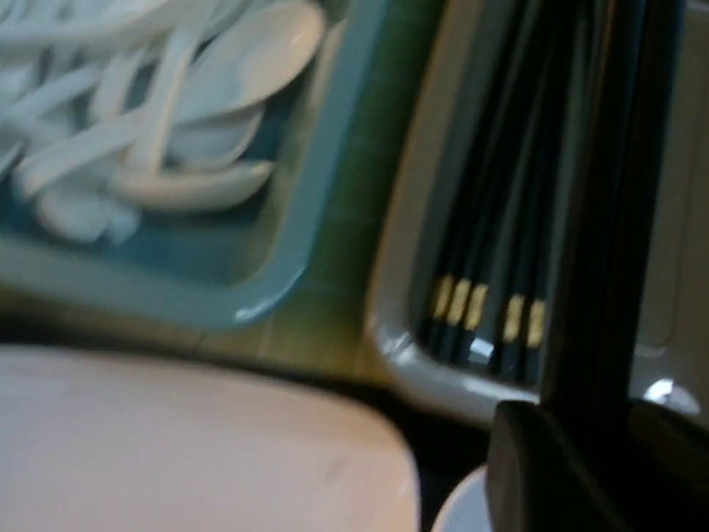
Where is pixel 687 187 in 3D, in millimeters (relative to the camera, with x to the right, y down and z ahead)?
(180, -43, 373)

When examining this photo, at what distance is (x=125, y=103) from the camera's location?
12.50 inches

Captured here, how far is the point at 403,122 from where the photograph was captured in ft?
1.220

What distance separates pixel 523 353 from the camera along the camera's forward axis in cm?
32.5

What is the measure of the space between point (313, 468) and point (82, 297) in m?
0.122

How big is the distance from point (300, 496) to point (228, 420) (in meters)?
0.045

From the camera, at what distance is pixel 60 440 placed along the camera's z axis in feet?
0.920

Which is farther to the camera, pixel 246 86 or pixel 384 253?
pixel 246 86

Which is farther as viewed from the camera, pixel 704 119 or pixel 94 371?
pixel 704 119

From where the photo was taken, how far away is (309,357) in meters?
0.326

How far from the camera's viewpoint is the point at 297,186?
250 mm

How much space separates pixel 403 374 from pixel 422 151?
8.8cm

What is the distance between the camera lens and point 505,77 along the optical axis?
1.253 feet

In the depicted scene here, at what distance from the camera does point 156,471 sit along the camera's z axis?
0.284m

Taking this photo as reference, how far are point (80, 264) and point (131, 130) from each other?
0.098 meters

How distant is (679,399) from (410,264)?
172 mm

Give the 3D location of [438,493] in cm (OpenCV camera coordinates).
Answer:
(3.8, 10.5, 30.8)

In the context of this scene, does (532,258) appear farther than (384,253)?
Yes

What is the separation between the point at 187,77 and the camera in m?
0.325

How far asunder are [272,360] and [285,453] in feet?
0.167

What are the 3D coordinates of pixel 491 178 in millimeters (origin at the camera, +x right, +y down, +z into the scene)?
(73, -46, 359)
